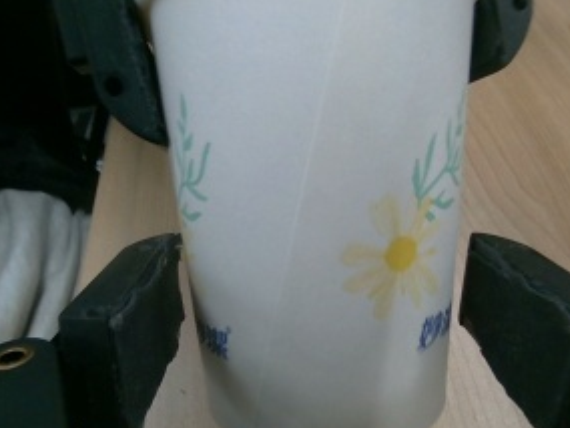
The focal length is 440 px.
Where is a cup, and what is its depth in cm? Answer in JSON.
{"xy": [314, 218], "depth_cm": 7.1}
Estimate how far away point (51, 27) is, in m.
0.307
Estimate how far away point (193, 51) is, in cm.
6.8
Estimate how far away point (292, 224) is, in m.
0.072
